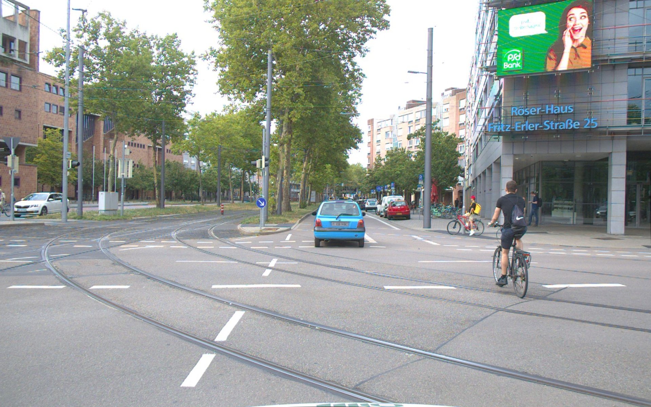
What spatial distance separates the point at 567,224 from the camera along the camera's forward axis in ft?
107

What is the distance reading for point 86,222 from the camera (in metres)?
29.9

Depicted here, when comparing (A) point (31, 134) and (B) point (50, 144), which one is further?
(B) point (50, 144)

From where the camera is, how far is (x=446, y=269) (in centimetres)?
1221

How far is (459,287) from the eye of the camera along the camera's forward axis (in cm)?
1020

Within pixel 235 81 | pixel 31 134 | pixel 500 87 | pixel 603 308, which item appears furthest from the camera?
pixel 31 134

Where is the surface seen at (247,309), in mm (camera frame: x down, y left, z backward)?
(1488, 1200, -7844)

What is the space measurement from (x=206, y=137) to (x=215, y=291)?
226 feet

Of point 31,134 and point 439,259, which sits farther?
point 31,134

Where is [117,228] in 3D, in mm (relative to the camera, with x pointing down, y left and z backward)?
(1285, 10200, -26224)

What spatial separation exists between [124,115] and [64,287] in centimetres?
3553

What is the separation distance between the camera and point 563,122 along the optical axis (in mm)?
27970

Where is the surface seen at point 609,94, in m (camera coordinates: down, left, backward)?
(-4.96, -13.75, -27.03)

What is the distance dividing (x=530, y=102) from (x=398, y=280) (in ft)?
67.5

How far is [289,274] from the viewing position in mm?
11279

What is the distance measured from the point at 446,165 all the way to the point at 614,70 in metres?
31.0

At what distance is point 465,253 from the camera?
634 inches

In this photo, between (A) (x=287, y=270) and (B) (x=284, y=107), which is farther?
(B) (x=284, y=107)

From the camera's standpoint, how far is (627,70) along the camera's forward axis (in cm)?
2668

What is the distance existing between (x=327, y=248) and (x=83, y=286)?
8344mm

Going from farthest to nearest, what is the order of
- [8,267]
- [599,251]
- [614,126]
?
[614,126] > [599,251] > [8,267]

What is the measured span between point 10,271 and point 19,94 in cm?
5292

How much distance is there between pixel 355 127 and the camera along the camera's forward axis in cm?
6253
